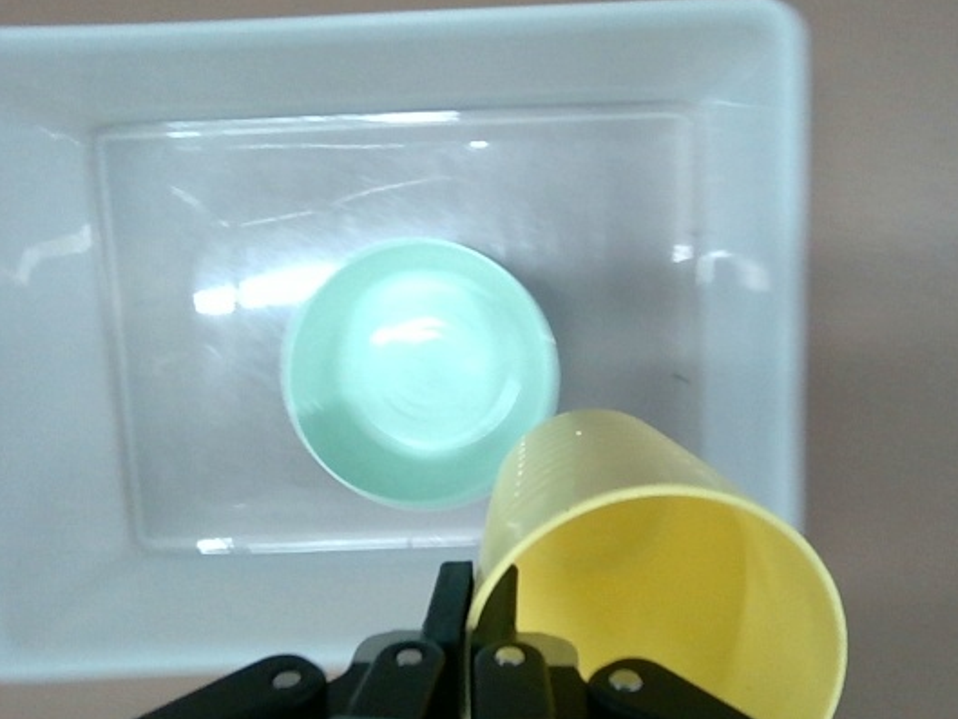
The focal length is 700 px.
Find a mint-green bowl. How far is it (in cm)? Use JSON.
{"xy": [417, 401], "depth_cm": 35.6}
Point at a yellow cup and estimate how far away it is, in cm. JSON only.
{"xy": [681, 591], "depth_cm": 19.2}
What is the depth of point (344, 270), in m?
0.346
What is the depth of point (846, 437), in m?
0.357
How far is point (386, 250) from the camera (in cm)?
34.6
